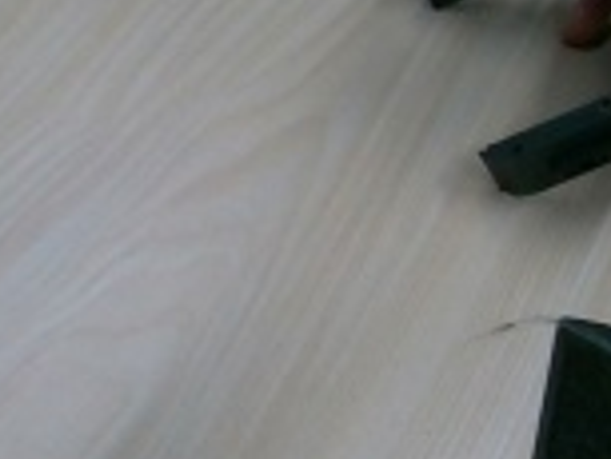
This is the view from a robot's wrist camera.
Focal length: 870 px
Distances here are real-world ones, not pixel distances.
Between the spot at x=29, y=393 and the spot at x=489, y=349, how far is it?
Roughly 135 millimetres.
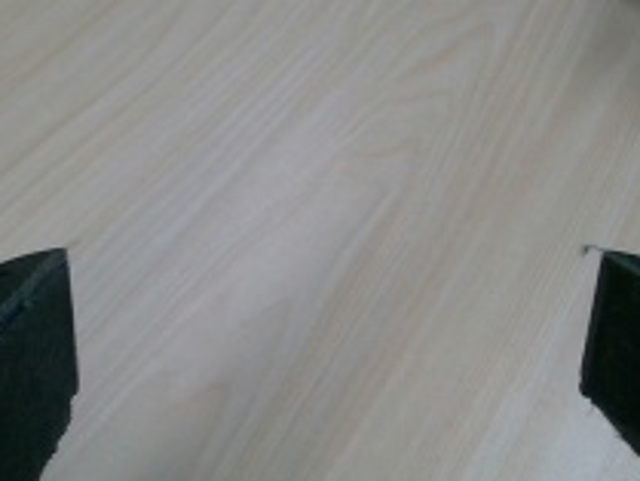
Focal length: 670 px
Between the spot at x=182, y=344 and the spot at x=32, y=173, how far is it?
Roughly 104 millimetres.
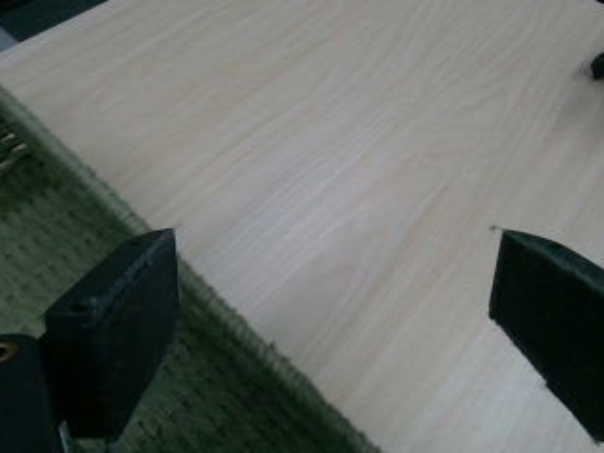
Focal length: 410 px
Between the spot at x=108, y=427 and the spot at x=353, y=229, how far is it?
Roughly 237 millimetres.
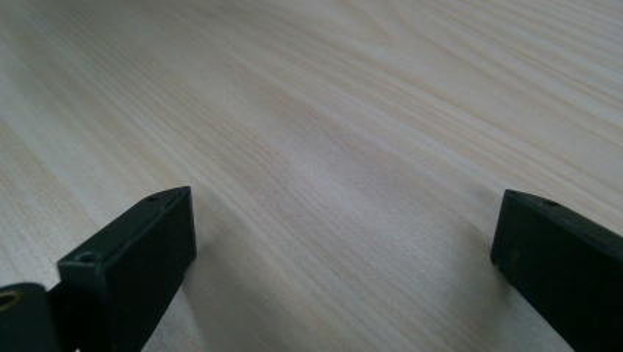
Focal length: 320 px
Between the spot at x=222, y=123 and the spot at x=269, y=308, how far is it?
Roughly 69 millimetres.
